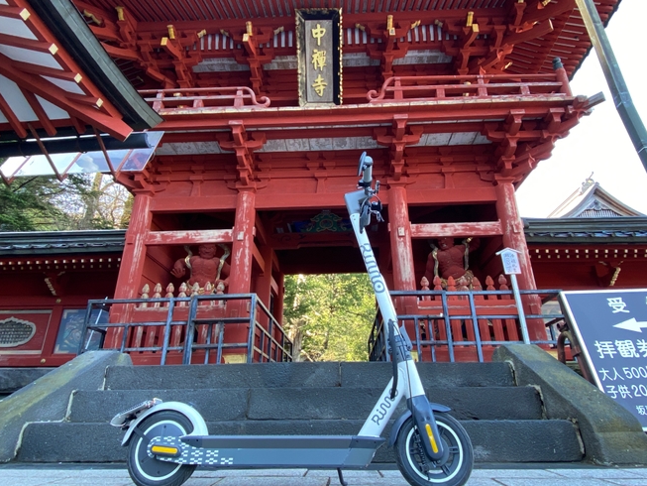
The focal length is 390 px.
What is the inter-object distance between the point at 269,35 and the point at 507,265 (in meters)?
6.54

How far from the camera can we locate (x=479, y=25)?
26.2 ft

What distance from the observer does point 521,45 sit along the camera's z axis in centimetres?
884

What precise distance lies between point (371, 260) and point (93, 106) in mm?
3584

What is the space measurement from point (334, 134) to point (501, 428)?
5554 mm

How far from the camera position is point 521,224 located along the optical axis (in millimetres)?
7054

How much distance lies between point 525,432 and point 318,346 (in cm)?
1766

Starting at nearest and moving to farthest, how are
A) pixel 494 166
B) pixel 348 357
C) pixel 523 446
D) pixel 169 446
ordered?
1. pixel 169 446
2. pixel 523 446
3. pixel 494 166
4. pixel 348 357

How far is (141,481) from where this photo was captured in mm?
2298

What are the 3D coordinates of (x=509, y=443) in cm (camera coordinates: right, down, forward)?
(163, 176, 336)

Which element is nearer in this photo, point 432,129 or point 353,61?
point 432,129

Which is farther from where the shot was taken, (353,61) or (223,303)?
(353,61)

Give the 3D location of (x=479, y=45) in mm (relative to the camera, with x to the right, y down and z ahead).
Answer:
(3362, -4264, 8383)

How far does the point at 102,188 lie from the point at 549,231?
83.0ft

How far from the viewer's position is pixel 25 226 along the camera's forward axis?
1775 centimetres

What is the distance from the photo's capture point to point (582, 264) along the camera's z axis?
8732 millimetres

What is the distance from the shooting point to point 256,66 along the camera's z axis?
850 centimetres

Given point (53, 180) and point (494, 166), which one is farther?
point (53, 180)

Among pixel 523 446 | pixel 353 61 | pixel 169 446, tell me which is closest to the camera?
pixel 169 446

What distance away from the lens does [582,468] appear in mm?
3002

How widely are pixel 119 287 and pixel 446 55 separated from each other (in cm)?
833

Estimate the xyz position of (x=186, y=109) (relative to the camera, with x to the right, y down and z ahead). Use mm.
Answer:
(-2497, -2433, 7165)

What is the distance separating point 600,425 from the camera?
328 centimetres
